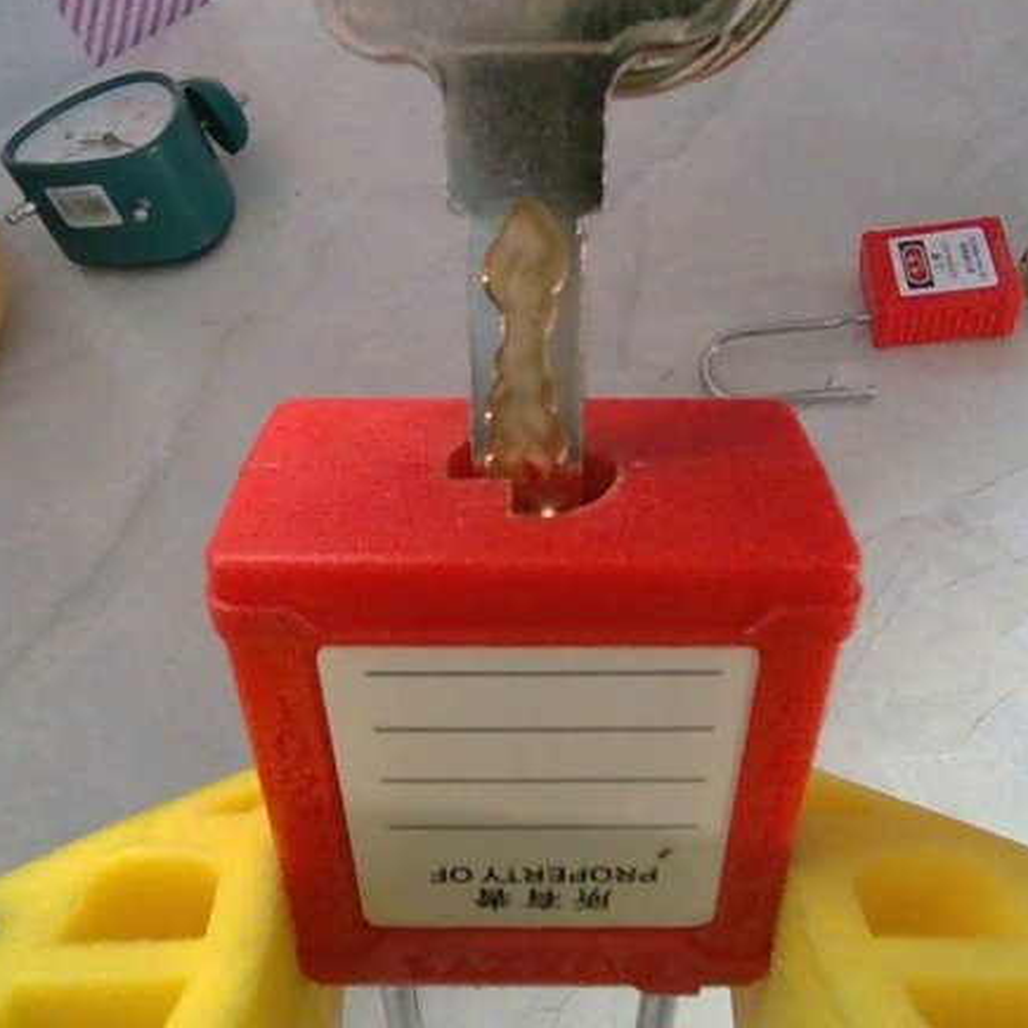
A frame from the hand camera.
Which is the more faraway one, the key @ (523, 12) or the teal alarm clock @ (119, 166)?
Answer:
teal alarm clock
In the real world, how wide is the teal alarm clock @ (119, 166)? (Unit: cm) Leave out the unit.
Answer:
8.9
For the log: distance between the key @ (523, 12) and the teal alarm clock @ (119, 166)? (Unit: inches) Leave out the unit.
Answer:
15.1
